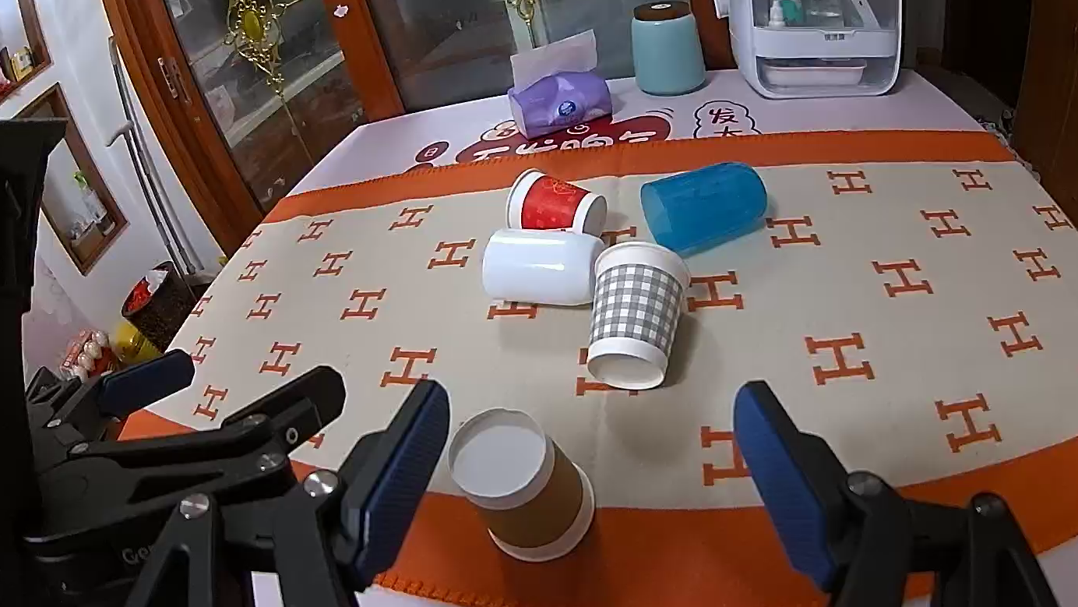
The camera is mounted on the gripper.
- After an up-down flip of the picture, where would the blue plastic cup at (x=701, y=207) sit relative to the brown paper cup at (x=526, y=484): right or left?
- right
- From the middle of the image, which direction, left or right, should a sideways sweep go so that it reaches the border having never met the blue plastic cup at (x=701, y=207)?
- left
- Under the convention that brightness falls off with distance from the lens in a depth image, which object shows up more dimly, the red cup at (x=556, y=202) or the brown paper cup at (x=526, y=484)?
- the red cup
